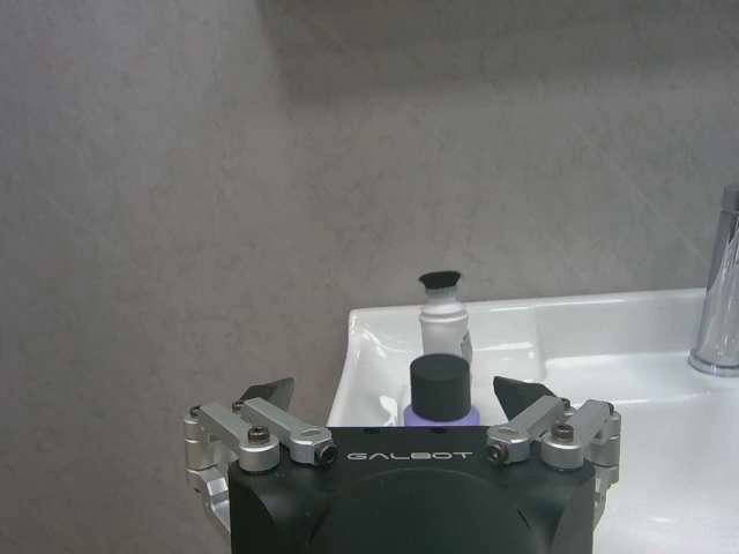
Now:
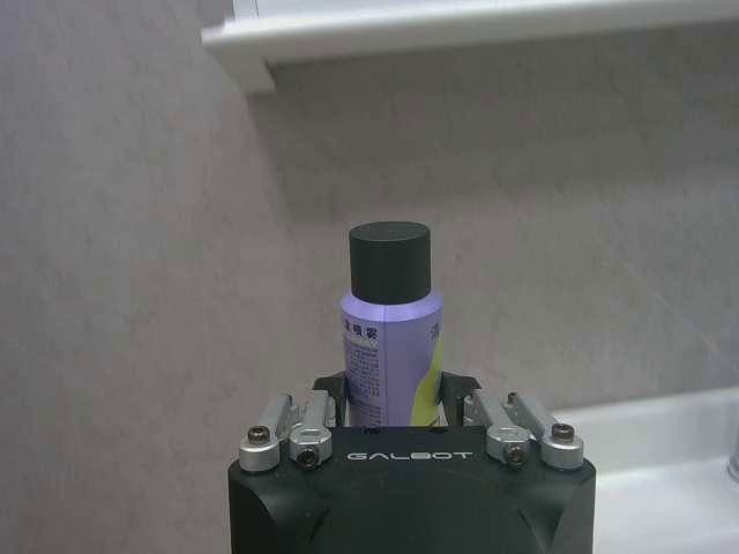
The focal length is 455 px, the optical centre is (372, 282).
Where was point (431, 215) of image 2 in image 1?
[418, 103]
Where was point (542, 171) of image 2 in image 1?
[527, 61]
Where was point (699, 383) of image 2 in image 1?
[674, 282]
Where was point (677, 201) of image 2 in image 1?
[663, 95]
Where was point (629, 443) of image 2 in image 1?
[596, 330]
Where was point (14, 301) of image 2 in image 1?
[57, 170]
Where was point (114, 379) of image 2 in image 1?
[138, 243]
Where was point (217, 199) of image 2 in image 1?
[226, 82]
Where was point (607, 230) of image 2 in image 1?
[590, 123]
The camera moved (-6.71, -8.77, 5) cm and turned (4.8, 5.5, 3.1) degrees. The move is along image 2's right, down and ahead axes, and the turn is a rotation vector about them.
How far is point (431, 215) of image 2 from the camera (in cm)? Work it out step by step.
In image 1: (418, 103)
Lens distortion: small
With the camera's turn undone = (418, 103) rotated by (-4.8, -5.5, -3.1) degrees = (365, 145)
Parallax in y = 145 − 215 = -70 px
Pixels from centre = 145 − 282 = -137 px
Depth = (focal length × move down − pixels from centre × move ahead) / parallax = (455 × (-8.77) − (-137) × 5) / (-70) = (-3990.35 − (-685)) / (-70) = -3305.35 / (-70) = 47.2 cm
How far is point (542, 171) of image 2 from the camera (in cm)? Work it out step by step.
In image 1: (527, 61)
Lens distortion: small
With the camera's turn undone = (527, 61) rotated by (-4.8, -5.5, -3.1) degrees = (465, 105)
Parallax in x = 465 − 542 = -77 px
Pixels from centre = 465 − 372 = 93 px
Depth = (focal length × move right − pixels from centre × move ahead) / parallax = (455 × (-6.71) − 93 × 5) / (-77) = (-3053.05 − 465) / (-77) = -3518.05 / (-77) = 45.7 cm
